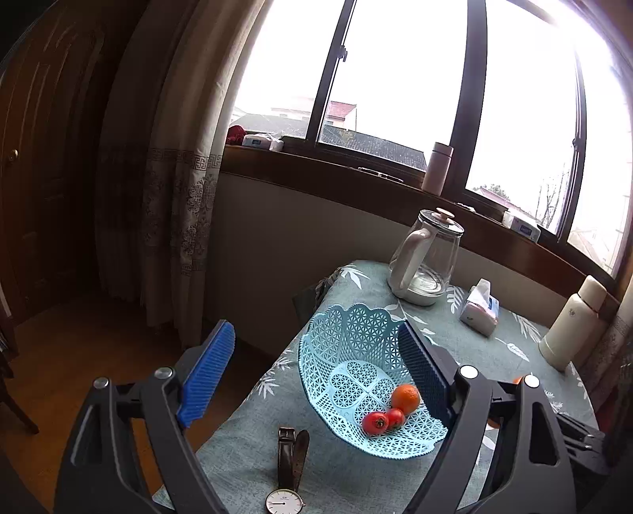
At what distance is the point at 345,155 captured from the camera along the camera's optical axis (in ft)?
2.66

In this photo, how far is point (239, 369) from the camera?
1020 mm

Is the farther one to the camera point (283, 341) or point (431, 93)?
point (283, 341)

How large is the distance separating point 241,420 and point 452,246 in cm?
49.7

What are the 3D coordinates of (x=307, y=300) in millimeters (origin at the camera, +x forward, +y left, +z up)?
(754, 20, -127)

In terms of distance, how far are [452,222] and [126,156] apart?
1.33 meters

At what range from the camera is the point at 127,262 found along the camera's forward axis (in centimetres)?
102.8

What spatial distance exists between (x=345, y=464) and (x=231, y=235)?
877mm

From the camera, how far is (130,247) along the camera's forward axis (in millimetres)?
1009

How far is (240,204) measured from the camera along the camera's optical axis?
2.836 ft

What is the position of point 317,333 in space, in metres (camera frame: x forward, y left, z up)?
(0.280, -0.004, -0.087)

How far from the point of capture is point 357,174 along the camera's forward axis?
69.6cm

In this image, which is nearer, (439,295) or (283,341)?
(439,295)

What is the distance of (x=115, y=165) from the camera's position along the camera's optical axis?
83.7cm

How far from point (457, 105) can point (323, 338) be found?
0.87 m

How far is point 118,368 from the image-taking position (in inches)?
29.55

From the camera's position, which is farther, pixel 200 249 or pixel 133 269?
pixel 133 269

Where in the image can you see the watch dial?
(284,501)
